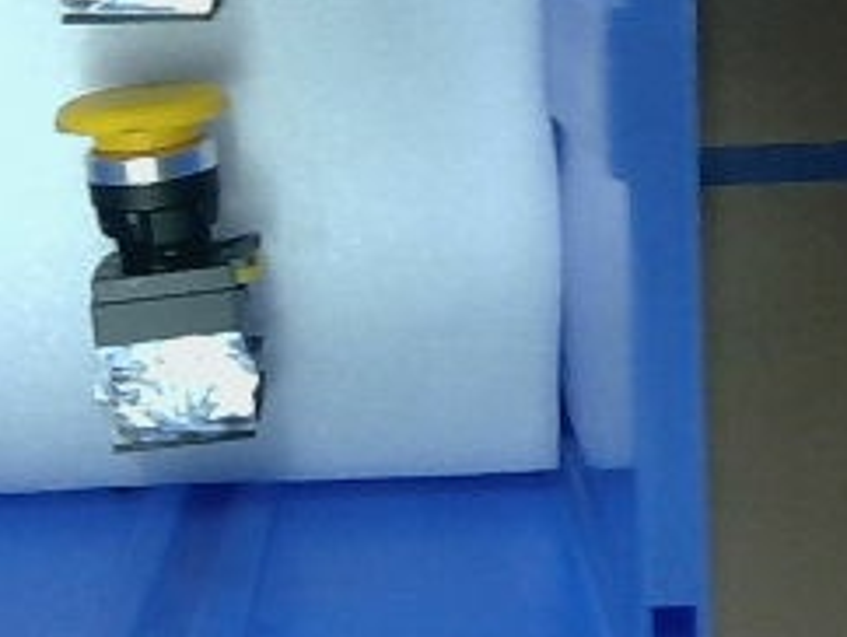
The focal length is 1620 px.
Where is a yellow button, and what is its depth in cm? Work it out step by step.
Pixel: (134, 120)
Endpoints: (57, 124), (214, 116)
Span in pixels = √((214 - 57)² + (124 - 116)²) = 157 px
Actual span ≈ 3.4 cm
Distance from the camera = focal length × actual span / span in pixels = 1620 × 3.4 / 157 = 35.1 cm
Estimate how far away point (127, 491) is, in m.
0.39
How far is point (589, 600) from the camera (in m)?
0.33
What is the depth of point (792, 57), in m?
0.41
